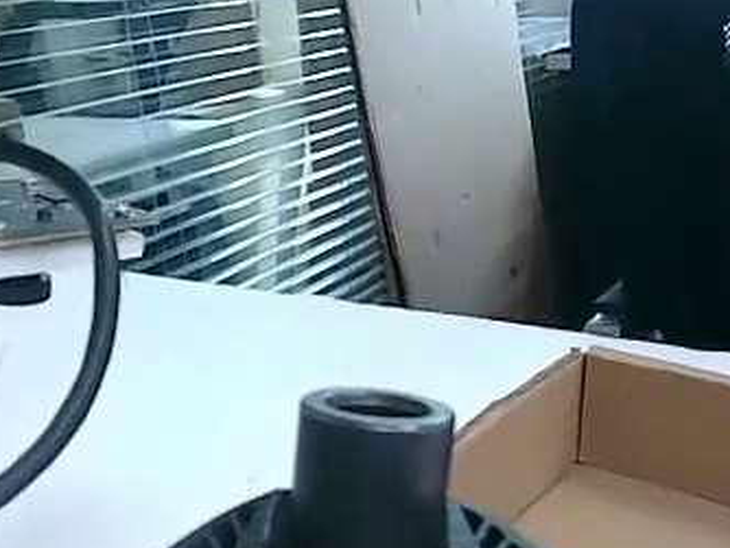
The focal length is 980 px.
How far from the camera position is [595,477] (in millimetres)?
324

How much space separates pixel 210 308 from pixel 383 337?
0.117 meters

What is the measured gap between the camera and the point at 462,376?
439mm

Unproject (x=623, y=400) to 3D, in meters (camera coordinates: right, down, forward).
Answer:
(0.083, 0.040, 0.311)

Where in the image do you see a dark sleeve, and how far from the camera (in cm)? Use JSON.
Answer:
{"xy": [370, 474], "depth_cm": 11.3}

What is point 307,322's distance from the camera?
52.5 cm

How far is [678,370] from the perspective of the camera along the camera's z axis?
0.979ft

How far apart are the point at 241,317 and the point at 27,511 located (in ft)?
0.660

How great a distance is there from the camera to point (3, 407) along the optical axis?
0.448 m

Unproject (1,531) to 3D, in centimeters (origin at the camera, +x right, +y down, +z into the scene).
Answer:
(-12.9, 9.2, 34.8)

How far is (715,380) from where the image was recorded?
289 mm

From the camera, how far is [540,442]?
1.030ft

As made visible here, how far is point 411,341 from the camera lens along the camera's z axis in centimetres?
48.7

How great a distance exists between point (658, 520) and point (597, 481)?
0.028 metres

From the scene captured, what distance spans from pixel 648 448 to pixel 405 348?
0.602 feet
